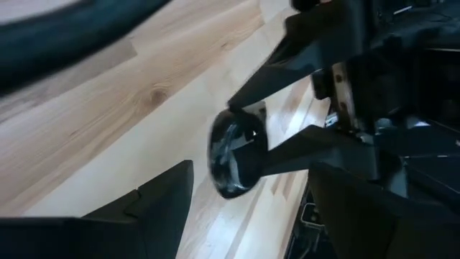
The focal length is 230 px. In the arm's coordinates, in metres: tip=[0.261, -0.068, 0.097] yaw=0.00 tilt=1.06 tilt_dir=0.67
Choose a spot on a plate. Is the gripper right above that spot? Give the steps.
Plate: at (231, 152)
Spot straight below the gripper: (230, 173)
Error right in the image ≈ 0.000 m
Error up in the image ≈ 0.010 m
Image right, in the arm's axes = (cos(yaw), sin(yaw)) = (cos(0.00), sin(0.00)) = (1.000, 0.000)
Image up, in the arm's axes = (-sin(yaw), cos(yaw)) = (0.000, 1.000)
Move = error right × image right + error up × image up = 0.000 × (1.000, 0.000) + 0.010 × (0.000, 1.000) = (0.000, 0.010) m
Goal = tip + move = (0.261, -0.068) + (0.000, 0.010) = (0.261, -0.058) m
Distance to move = √(0.000² + 0.010²) = 0.010 m
Lined up (within 0.02 m)? 0.010 < 0.02, so yes
